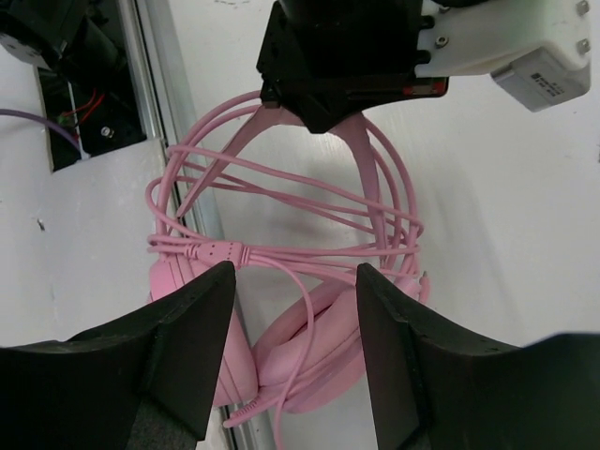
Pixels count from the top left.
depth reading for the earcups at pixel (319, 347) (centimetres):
20.5
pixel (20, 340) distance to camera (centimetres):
37.8
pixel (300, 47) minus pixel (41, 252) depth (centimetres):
-20.4
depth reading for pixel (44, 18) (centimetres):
29.2
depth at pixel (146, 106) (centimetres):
39.5
